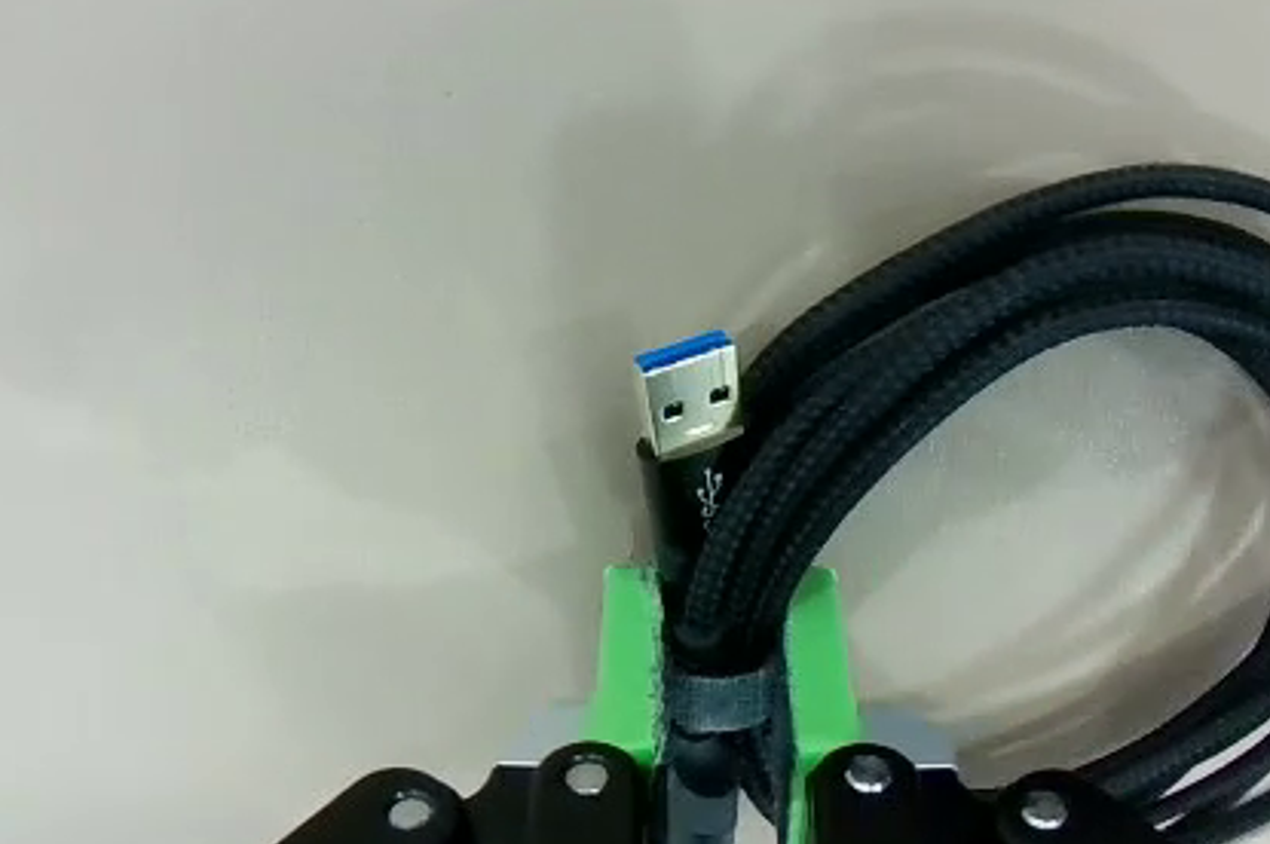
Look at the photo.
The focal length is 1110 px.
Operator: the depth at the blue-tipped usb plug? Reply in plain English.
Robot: That's 128 millimeters.
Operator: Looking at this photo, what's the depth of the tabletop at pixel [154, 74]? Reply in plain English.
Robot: It's 128 millimeters away.
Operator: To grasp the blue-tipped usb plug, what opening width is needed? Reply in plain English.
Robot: Something like 11 millimeters.
